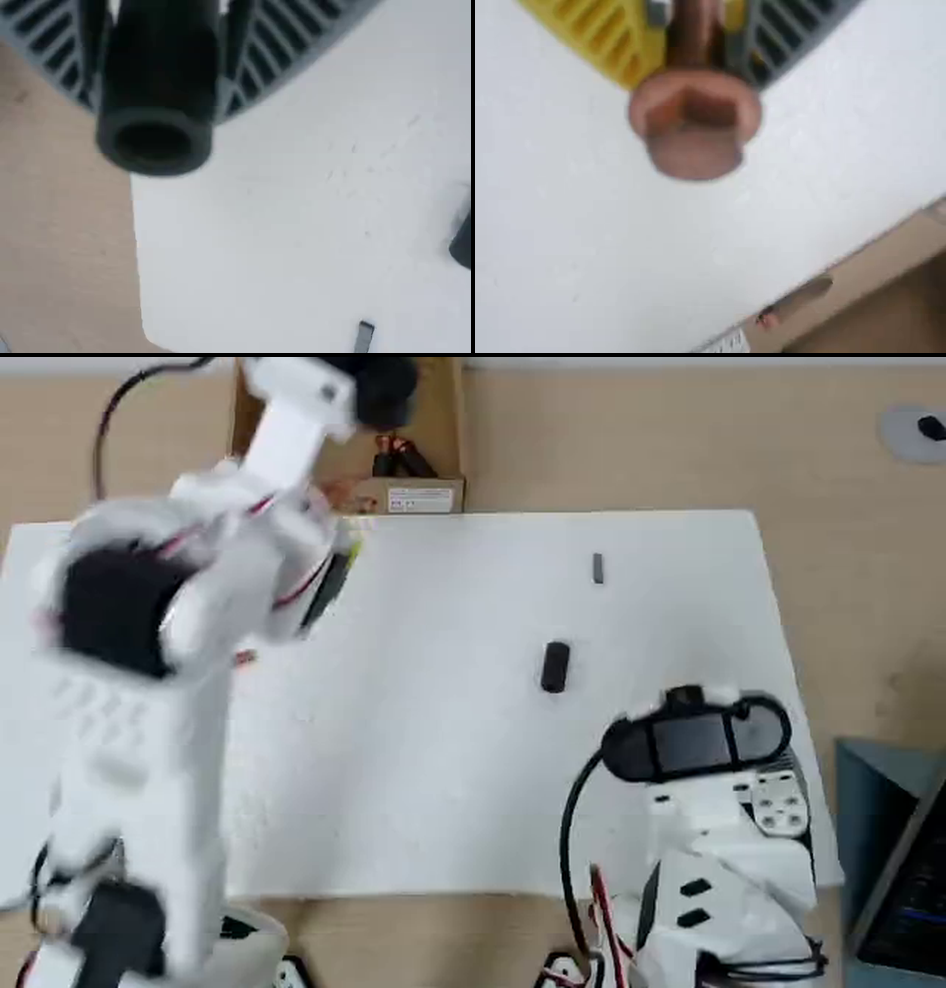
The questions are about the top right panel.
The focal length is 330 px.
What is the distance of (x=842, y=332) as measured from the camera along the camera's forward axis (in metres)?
0.291

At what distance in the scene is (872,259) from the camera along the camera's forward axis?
298 mm

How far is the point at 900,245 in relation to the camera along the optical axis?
0.295 meters

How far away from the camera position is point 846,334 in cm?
29.0

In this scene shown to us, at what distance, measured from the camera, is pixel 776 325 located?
12.09 inches

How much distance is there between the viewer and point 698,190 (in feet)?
1.146
